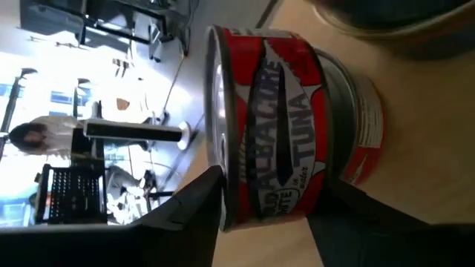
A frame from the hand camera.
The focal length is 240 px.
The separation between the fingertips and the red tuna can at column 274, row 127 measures 42 mm.
